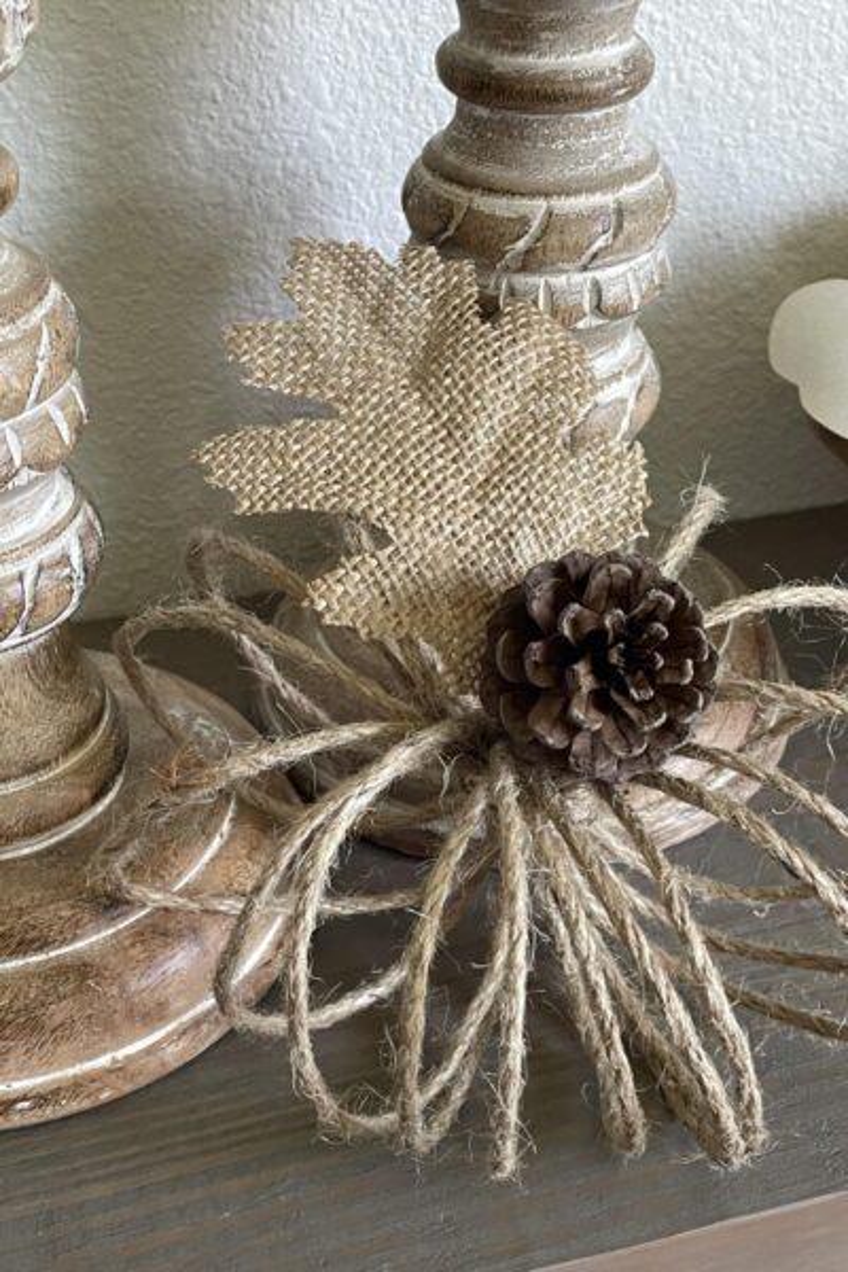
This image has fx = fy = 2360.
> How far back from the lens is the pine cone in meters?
0.435 m
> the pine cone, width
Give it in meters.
0.043 m
